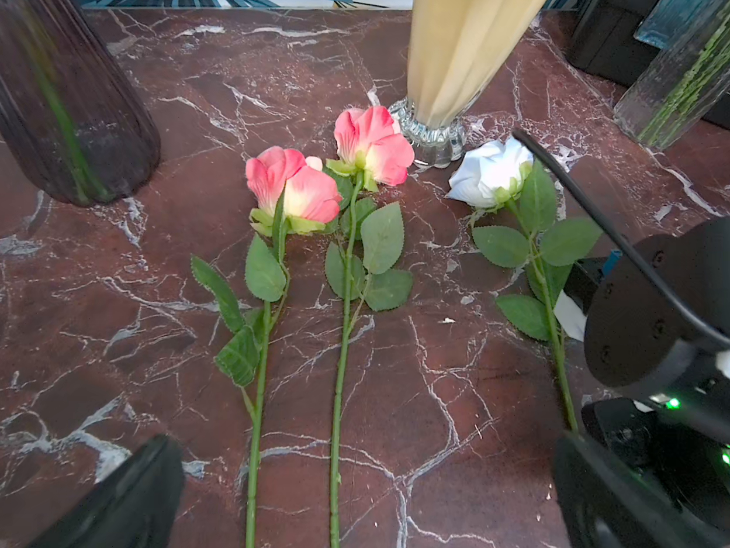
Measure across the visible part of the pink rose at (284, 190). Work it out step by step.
Actual size ≈ 6.8 cm
Opposite edges: (254, 194), (336, 185)
Size in pixels = √((336 − 254)² + (194 − 185)²) = 82 px
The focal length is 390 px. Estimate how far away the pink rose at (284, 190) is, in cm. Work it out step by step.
Depth = focal length × actual size ÷ size in pixels = 390 × 6.8 ÷ 82 = 32.3 cm
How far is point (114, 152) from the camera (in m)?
0.311
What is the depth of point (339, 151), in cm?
37.4
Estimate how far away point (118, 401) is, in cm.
26.8
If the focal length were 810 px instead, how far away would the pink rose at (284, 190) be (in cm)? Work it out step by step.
Depth = focal length × actual size ÷ size in pixels = 810 × 6.8 ÷ 82 = 67.2 cm
